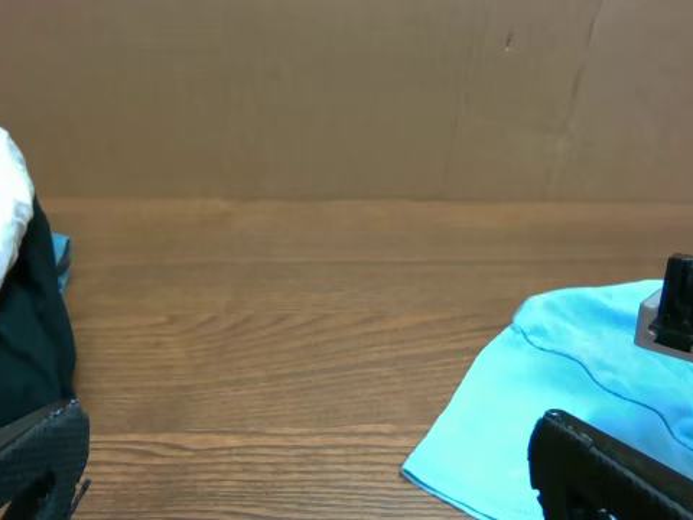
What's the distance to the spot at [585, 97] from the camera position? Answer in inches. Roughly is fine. Approximately 24 in.
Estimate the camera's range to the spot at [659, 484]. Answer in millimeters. Approximately 67 mm.
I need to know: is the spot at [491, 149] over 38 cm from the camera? Yes.
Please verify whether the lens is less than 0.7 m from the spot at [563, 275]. Yes.
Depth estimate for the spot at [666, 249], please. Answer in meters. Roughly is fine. Approximately 0.56 m.
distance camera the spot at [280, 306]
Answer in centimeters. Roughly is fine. Approximately 41 cm.
